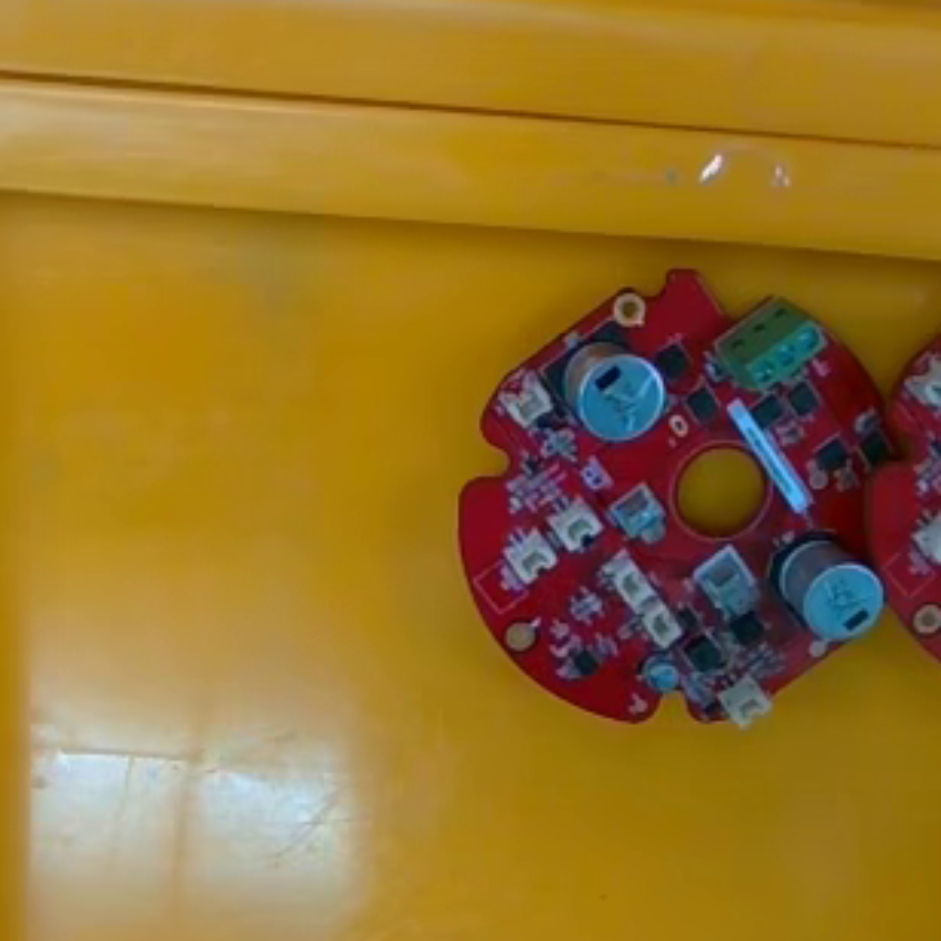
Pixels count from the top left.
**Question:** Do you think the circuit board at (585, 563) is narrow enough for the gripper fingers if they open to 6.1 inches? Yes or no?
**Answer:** yes

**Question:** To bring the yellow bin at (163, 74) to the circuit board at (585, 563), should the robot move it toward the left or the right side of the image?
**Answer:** right

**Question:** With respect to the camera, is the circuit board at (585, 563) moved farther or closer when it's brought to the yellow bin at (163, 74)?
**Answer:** closer

